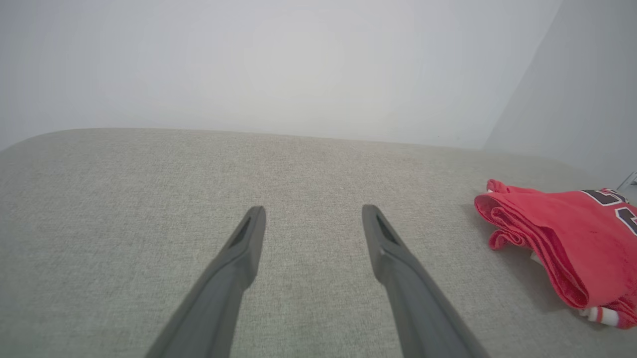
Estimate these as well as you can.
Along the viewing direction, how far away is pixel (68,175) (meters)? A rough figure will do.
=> around 0.26m
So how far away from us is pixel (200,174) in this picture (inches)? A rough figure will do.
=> around 11in
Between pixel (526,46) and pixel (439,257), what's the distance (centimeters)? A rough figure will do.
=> around 67cm
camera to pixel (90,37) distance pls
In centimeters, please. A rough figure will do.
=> around 42cm
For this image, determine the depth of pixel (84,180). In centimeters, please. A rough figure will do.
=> around 25cm
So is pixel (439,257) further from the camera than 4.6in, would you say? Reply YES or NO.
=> YES
